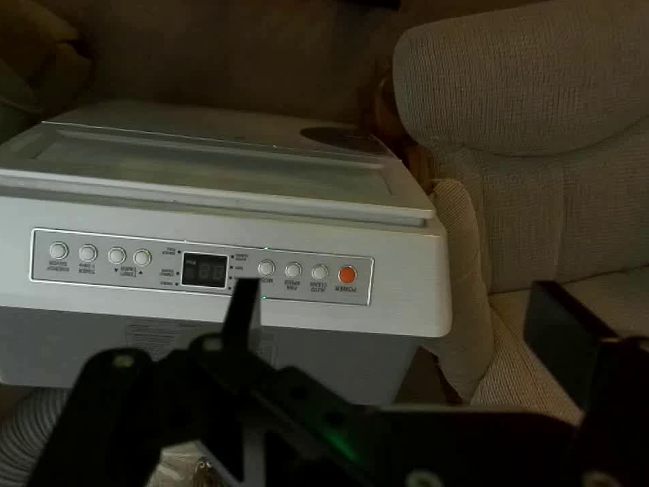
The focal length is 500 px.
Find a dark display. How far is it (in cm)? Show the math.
Pixel: (205, 270)
Opposite edges: (182, 268), (226, 272)
Apparent size = √((226 − 182)² + (272 − 268)²) = 44 px
Actual size ≈ 4.1 cm
Distance from the camera = focal length × actual size / apparent size = 500 × 4.1 / 44 = 46.6 cm
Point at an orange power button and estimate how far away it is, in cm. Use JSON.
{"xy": [347, 274], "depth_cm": 47.4}
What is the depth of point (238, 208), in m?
0.474
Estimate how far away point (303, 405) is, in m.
0.088
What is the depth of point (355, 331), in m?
0.481
